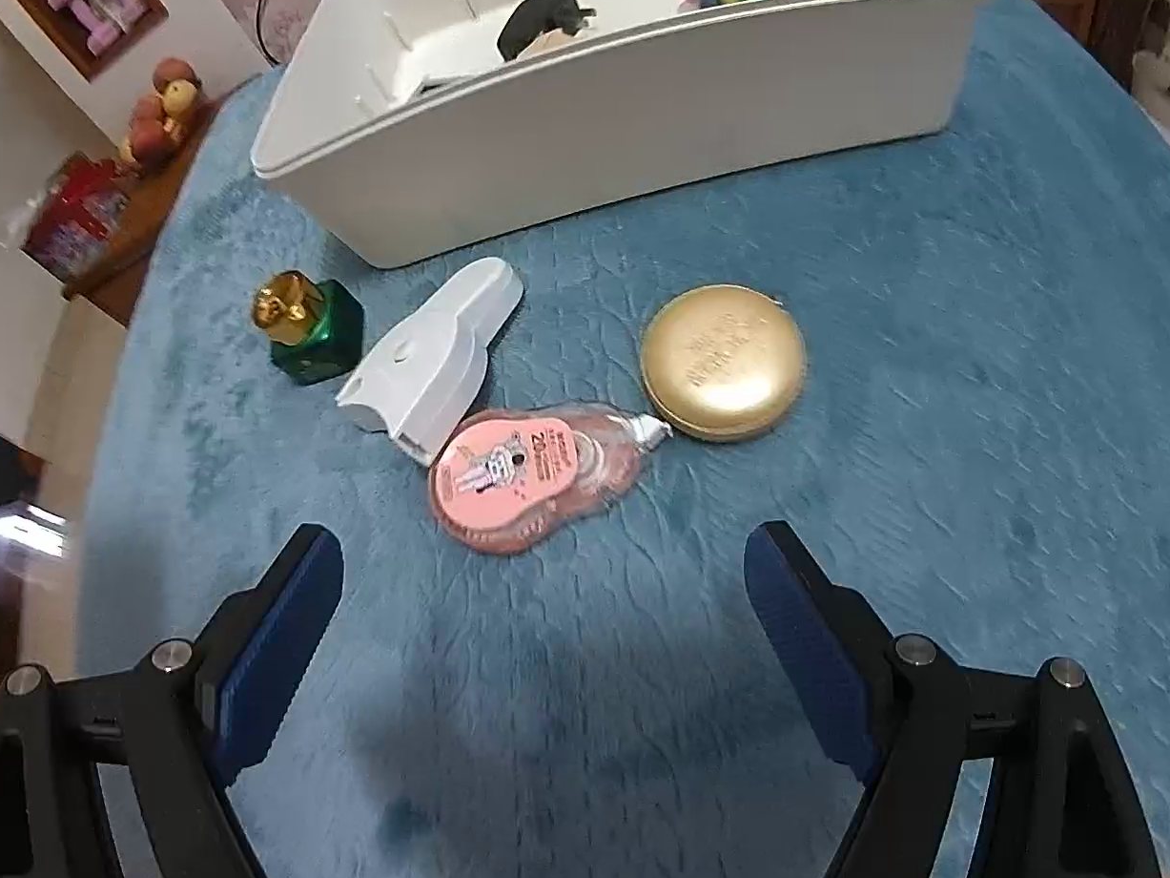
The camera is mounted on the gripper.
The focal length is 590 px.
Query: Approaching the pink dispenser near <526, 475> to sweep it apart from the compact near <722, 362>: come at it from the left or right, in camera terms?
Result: Right.
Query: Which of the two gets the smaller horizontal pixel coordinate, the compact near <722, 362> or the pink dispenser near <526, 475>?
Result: The pink dispenser.
